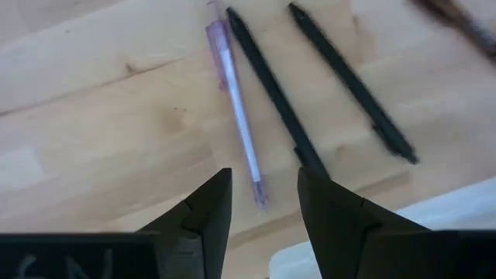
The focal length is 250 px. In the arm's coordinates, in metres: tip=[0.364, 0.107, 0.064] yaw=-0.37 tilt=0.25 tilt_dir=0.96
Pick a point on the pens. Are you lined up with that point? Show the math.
Pens: at (266, 77)
Where the gripper would land: (256, 155)
Error right in the image ~ 0.007 m
Error up in the image ~ 0.052 m
Image right, in the arm's axes = (cos(yaw), sin(yaw)) = (cos(-0.37), sin(-0.37)) = (0.932, -0.362)
Image up, in the arm's axes = (-sin(yaw), cos(yaw)) = (0.362, 0.932)
Move = error right * image right + error up * image up = 0.007 * (0.932, -0.362) + 0.052 * (0.362, 0.932) = (0.025, 0.046) m
Target = tip + move = (0.364, 0.107) + (0.025, 0.046) = (0.389, 0.153) m
Length of the move = sqrt(0.025**2 + 0.046**2) = 0.052 m
Lined up (within 0.02 m)? 0.052 >= 0.02, so no
